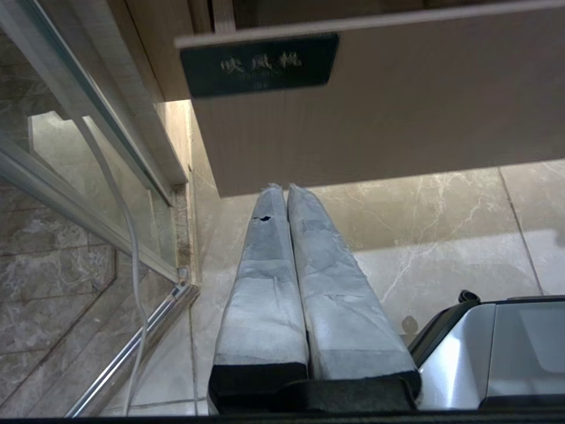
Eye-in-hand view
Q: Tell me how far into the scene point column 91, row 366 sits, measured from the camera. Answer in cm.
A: 48.4cm
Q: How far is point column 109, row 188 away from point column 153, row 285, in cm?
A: 23.3cm
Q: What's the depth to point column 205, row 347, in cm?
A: 52.6cm
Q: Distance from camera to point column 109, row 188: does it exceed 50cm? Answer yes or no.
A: no
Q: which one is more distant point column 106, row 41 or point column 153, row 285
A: point column 153, row 285
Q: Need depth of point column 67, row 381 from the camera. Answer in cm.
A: 47.7cm
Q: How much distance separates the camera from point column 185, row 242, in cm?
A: 54.2cm
